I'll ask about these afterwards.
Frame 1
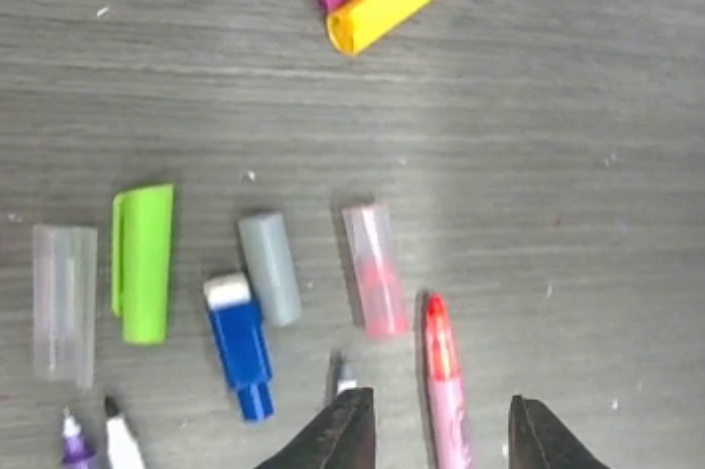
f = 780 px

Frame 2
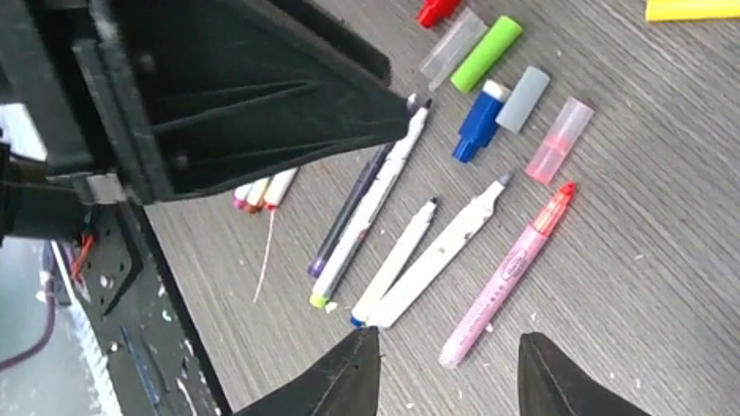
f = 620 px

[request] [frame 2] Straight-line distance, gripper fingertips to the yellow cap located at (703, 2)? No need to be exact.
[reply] The distance separating the yellow cap located at (703, 2) from the fingertips is 18 centimetres.
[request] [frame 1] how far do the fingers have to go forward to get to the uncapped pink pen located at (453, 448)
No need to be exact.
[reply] In the gripper's forward direction, the gap from the tips to the uncapped pink pen located at (453, 448) measures 4 centimetres.
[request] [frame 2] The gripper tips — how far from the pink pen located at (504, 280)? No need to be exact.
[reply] Distance from the claw tips to the pink pen located at (504, 280) is estimated at 14 centimetres.
